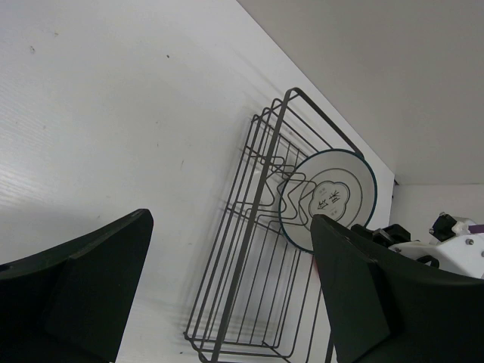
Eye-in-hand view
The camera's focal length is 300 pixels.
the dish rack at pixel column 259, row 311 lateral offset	Right: 3.7 centimetres
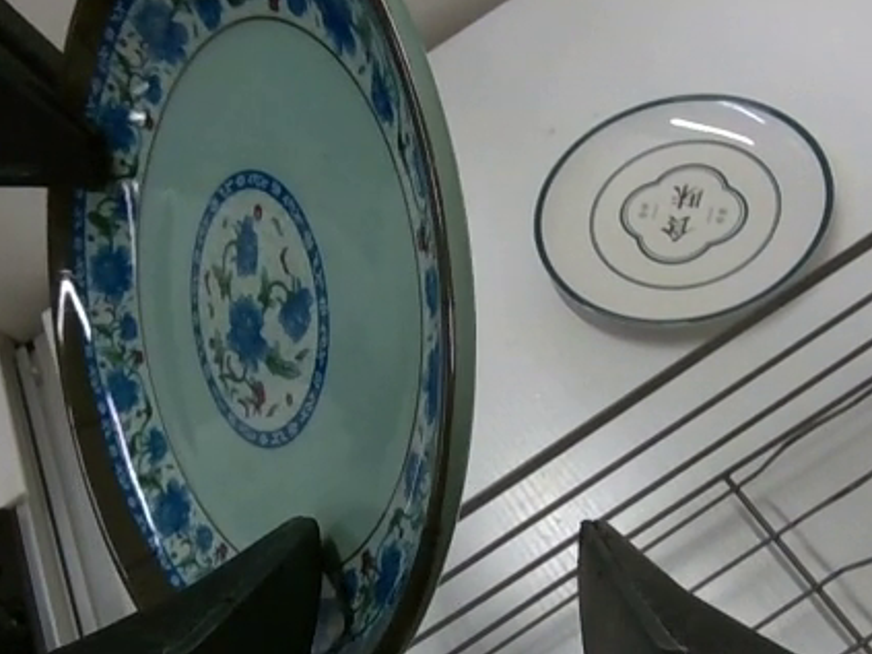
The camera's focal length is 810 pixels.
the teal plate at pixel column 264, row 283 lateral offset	Left: 3.4 centimetres
